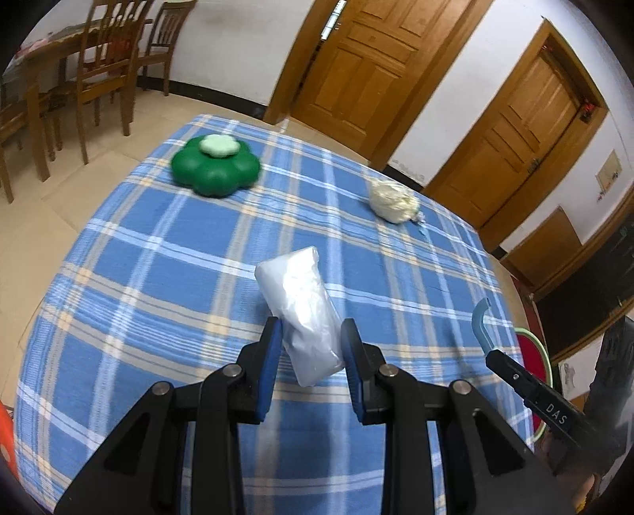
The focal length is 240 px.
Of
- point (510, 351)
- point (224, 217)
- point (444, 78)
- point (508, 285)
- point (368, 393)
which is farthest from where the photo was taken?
point (508, 285)

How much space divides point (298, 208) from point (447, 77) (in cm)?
163.2

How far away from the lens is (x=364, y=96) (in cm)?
151.5

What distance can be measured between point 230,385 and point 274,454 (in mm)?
86

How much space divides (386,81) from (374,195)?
1.722 metres

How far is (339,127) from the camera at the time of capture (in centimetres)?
175.2

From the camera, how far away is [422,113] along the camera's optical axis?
1.287 meters

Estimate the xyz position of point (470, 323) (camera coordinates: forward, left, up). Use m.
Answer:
(0.248, -0.191, -0.075)

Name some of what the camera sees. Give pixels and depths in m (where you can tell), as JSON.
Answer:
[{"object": "green flower-shaped case", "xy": [216, 168], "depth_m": 0.198}, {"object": "clear plastic bag", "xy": [301, 301]}, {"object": "table", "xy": [167, 277], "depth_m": 0.149}]

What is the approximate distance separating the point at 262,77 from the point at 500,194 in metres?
2.247

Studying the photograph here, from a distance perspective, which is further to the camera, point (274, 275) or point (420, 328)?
point (420, 328)

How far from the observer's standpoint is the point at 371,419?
6.3 cm

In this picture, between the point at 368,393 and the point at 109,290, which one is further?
the point at 109,290

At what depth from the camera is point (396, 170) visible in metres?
1.651

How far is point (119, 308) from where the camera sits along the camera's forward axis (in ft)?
0.398

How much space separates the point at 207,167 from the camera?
0.195 meters

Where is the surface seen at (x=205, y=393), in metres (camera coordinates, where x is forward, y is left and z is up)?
(0.061, 0.033, -0.040)

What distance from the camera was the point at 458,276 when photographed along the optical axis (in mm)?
295
